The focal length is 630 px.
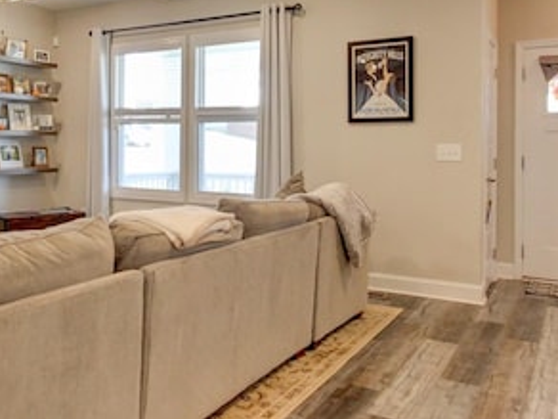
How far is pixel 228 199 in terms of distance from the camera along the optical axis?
114 inches

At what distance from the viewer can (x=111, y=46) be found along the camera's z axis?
19.6ft

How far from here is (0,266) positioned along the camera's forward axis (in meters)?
1.56

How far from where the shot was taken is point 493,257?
5.53 meters

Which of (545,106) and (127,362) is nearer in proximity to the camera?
(127,362)

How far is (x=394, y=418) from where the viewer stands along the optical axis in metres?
2.75

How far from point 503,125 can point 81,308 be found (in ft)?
14.8

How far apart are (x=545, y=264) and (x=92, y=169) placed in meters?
4.04

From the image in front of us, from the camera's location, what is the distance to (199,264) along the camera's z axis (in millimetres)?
2323

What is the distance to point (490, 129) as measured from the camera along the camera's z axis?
5.02 metres

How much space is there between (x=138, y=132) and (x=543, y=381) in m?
4.09

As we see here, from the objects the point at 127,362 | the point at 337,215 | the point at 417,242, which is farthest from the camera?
the point at 417,242

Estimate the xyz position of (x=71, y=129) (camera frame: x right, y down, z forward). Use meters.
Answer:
(-2.16, -0.83, 6.25)

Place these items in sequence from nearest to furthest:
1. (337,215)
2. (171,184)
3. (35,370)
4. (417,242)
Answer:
(35,370), (337,215), (417,242), (171,184)

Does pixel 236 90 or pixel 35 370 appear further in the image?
pixel 236 90

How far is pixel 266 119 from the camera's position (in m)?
5.24

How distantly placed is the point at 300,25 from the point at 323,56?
330 mm

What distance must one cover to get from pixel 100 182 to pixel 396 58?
3.02m

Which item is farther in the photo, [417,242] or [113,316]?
[417,242]

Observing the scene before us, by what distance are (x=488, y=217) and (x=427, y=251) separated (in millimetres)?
565

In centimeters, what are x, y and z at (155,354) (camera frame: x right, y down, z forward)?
(-42, 48, 211)

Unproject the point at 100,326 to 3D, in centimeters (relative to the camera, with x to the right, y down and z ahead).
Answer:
(-53, 34, 183)

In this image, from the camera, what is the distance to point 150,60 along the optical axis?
594 cm
